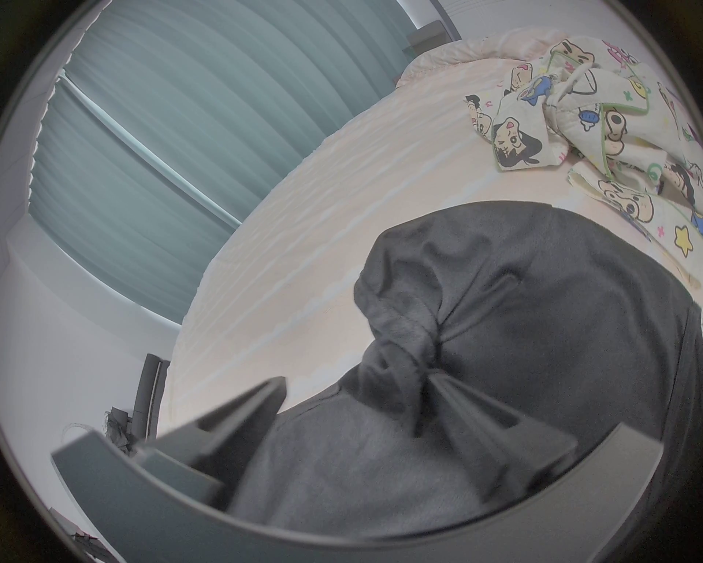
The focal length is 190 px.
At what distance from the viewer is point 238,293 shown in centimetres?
37.2

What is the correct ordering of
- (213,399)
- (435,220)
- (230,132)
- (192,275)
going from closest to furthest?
(435,220) → (213,399) → (230,132) → (192,275)

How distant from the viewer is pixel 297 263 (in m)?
0.266

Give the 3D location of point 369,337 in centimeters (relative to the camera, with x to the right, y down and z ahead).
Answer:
(1.4, 4.1, 13.7)

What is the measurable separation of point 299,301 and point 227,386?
17.6 cm

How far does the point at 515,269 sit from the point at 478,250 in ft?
0.080

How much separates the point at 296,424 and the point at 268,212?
65.0cm

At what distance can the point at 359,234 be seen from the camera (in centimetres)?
21.0

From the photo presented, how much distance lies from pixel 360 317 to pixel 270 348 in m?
0.127

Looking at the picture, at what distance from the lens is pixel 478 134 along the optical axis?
16.7 centimetres

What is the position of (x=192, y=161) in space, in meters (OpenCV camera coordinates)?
(-0.997, -0.757, 0.849)

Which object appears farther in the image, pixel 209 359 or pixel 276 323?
pixel 209 359

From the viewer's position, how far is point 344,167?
36.7 cm

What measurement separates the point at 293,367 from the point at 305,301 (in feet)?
0.237

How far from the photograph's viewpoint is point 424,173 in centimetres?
19.5

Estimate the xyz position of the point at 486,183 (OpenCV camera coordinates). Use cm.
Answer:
(12.2, -8.9, 13.6)

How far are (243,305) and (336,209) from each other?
0.776 feet

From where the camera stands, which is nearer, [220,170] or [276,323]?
[276,323]

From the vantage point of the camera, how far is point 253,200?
116.2 centimetres

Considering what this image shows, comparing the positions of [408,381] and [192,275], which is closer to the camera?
[408,381]

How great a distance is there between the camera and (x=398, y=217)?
0.184 meters

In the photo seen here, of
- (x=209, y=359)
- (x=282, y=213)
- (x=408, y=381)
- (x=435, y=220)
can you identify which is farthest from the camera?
(x=282, y=213)

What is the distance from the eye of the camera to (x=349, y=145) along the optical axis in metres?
0.451
